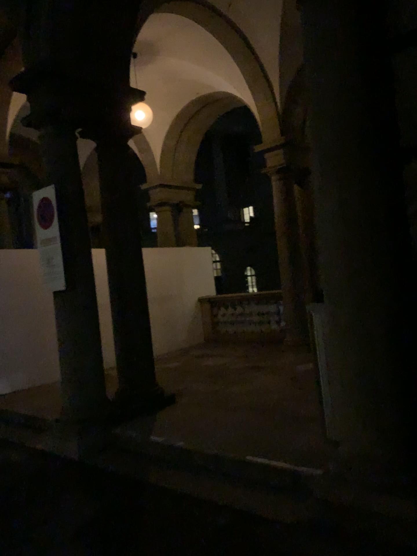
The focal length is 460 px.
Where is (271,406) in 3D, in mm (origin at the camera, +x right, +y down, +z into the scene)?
(617, 1294, 4480)

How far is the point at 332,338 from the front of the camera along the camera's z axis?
2.66 m

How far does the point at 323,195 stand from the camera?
2.62m

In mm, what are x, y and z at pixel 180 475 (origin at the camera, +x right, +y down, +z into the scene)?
(-209, 1557, 3551)

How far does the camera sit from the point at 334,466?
8.65 ft

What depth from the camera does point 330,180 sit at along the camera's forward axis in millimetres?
2596

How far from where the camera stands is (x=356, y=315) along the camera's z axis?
2.56 meters

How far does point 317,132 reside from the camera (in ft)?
8.78

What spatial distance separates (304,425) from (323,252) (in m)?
1.88

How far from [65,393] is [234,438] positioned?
1758 mm

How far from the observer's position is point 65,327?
4512 millimetres

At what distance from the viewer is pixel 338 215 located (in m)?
2.57

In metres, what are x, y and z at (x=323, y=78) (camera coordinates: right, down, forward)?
(0.65, -1.09, 2.61)

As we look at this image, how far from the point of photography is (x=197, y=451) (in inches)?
147
